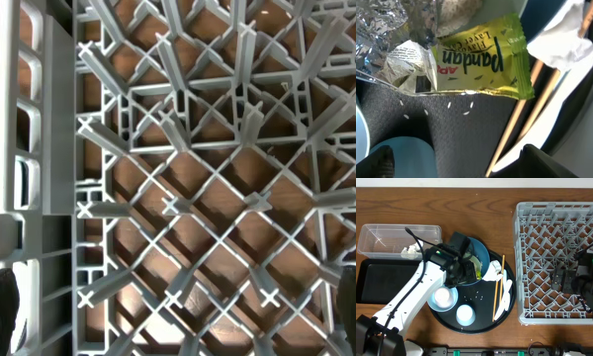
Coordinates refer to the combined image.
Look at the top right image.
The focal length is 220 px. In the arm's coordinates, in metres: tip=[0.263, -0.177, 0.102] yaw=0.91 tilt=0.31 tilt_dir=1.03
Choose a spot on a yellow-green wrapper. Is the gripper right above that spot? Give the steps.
Yellow-green wrapper: at (480, 58)
Where the gripper would land: (418, 69)
Error right in the picture ≈ 0.030 m
Error up in the picture ≈ 0.027 m
Picture right, in the arm's axes = (cos(yaw), sin(yaw)) = (cos(0.91), sin(0.91)) = (0.614, 0.790)
Picture up, in the arm's axes = (-sin(yaw), cos(yaw)) = (-0.790, 0.614)
Move = error right × picture right + error up × picture up = 0.030 × (0.614, 0.790) + 0.027 × (-0.790, 0.614) = (-0.003, 0.040) m
New position = tip + move = (0.263, -0.177) + (-0.003, 0.040) = (0.260, -0.137) m
Length of the move = √((-0.003)² + 0.040²) = 0.040 m
Lined up (within 0.02 m)? 0.040 ≥ 0.02, so no
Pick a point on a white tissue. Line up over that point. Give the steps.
White tissue: at (563, 42)
Where the gripper would land: (418, 69)
Error right in the picture ≈ 0.116 m
Error up in the picture ≈ 0.024 m
Picture right, in the arm's axes = (cos(yaw), sin(yaw)) = (cos(0.91), sin(0.91)) = (0.614, 0.790)
Picture up, in the arm's axes = (-sin(yaw), cos(yaw)) = (-0.790, 0.614)
Move = error right × picture right + error up × picture up = 0.116 × (0.614, 0.790) + 0.024 × (-0.790, 0.614) = (0.052, 0.106) m
New position = tip + move = (0.263, -0.177) + (0.052, 0.106) = (0.315, -0.071) m
Length of the move = √(0.052² + 0.106²) = 0.118 m
Lined up before the move (within 0.02 m)? 0.118 ≥ 0.02, so no
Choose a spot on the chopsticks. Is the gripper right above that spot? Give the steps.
Chopsticks: at (550, 89)
Where the gripper would land: (418, 69)
Error right in the picture ≈ 0.133 m
Error up in the picture ≈ -0.032 m
Picture right, in the arm's axes = (cos(yaw), sin(yaw)) = (cos(0.91), sin(0.91)) = (0.614, 0.790)
Picture up, in the arm's axes = (-sin(yaw), cos(yaw)) = (-0.790, 0.614)
Move = error right × picture right + error up × picture up = 0.133 × (0.614, 0.790) + (-0.032) × (-0.790, 0.614) = (0.107, 0.085) m
New position = tip + move = (0.263, -0.177) + (0.107, 0.085) = (0.370, -0.092) m
Length of the move = √(0.107² + 0.085²) = 0.137 m
Lined up (within 0.02 m)? 0.137 ≥ 0.02, so no
